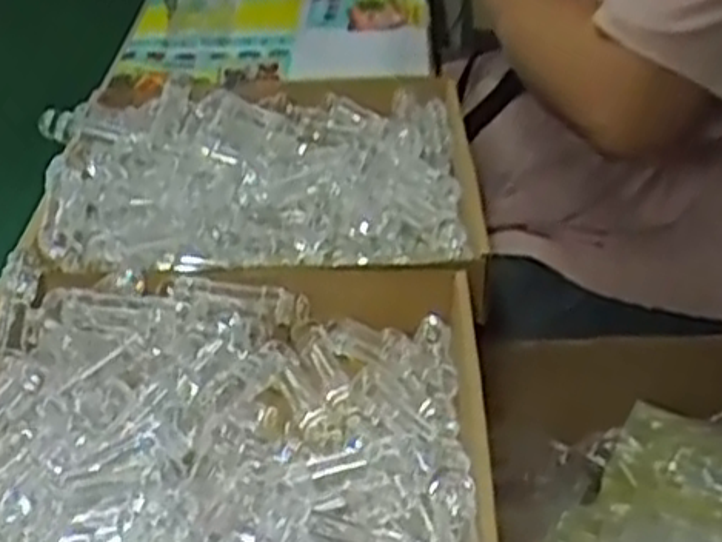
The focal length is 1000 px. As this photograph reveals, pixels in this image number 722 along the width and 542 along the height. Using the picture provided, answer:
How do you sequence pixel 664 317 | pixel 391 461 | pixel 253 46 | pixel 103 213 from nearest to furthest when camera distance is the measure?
1. pixel 391 461
2. pixel 103 213
3. pixel 664 317
4. pixel 253 46

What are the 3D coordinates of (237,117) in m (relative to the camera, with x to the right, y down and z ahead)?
(-0.105, -0.131, 0.848)

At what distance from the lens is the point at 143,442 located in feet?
1.706

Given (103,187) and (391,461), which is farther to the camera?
(103,187)

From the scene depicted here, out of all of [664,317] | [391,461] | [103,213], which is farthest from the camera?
[664,317]

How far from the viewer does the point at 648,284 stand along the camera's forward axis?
3.297ft

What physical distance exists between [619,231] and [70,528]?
1.939ft

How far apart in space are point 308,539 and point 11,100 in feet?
2.728

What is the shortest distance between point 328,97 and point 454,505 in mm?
464

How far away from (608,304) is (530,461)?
0.155m

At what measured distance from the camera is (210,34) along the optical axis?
43.81 inches

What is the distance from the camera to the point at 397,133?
2.728 ft

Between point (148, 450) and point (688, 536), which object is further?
point (688, 536)

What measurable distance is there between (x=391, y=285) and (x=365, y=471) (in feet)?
0.598

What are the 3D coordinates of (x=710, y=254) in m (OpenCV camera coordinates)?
(0.329, -0.015, 0.950)

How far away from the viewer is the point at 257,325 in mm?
643

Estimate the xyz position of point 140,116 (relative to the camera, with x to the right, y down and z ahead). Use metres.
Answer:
(-0.187, -0.132, 0.844)

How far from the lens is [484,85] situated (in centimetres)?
117.0

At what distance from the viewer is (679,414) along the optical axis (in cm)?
81.6

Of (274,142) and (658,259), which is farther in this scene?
(658,259)

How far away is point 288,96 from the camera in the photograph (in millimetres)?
883

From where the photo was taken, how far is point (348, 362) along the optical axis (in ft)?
2.102

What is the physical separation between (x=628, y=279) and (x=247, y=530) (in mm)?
636
